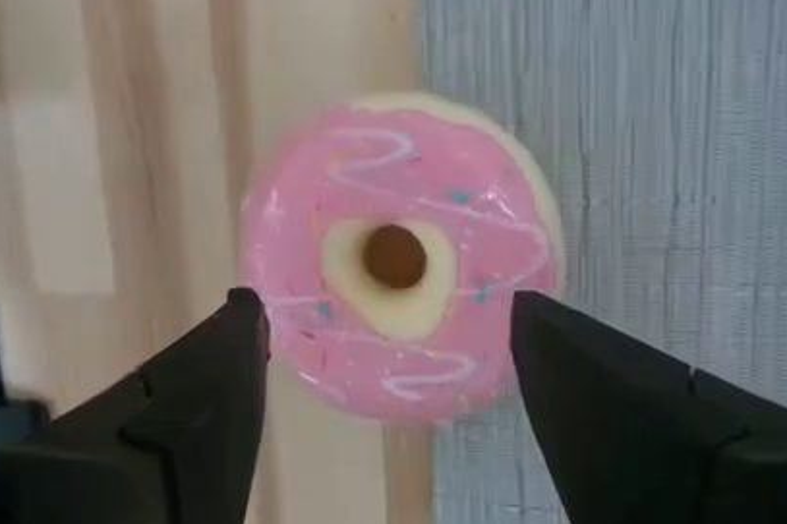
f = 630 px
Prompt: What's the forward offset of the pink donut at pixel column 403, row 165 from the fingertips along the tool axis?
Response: approximately 1.6in

